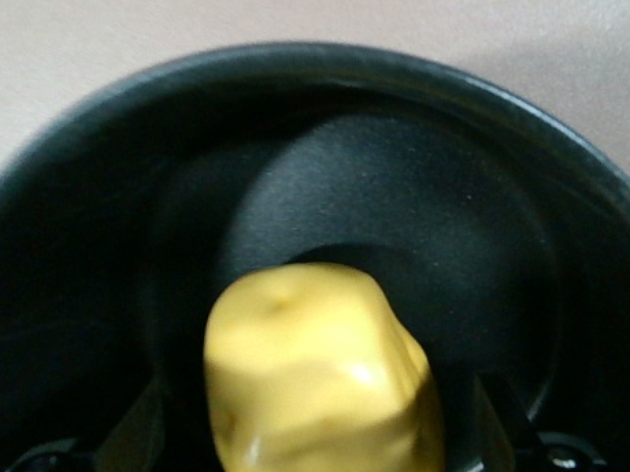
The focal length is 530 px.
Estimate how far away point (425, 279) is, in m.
0.18
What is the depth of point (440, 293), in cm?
17.7
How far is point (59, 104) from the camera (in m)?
0.19
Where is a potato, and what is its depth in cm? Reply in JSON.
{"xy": [325, 400], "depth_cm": 14.0}
